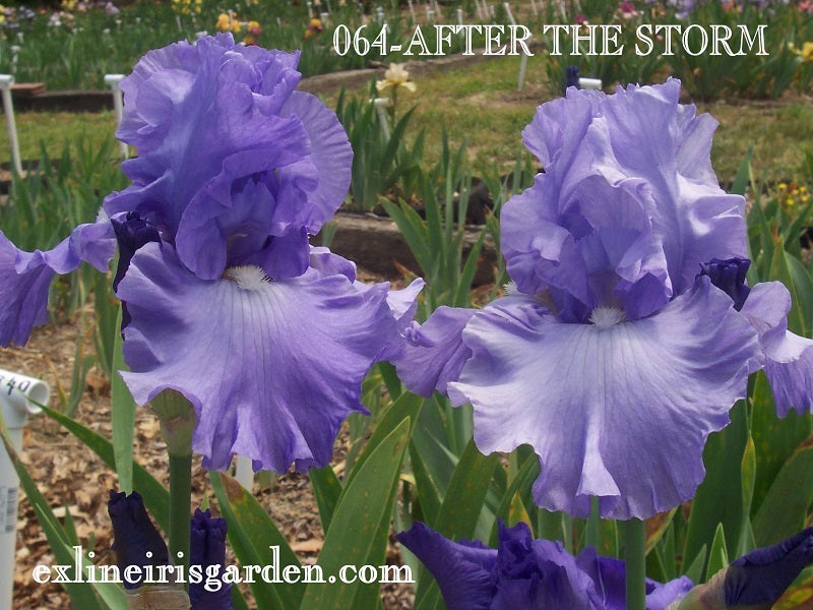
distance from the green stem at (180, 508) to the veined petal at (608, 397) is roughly sixteen centimetres
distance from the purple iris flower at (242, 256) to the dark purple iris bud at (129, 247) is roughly five centimetres
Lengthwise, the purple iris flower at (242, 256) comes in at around fifteen centimetres.
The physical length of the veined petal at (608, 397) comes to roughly nine centimetres.
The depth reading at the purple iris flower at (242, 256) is fifty-two centimetres.
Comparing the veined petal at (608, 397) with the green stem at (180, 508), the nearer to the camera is the veined petal.
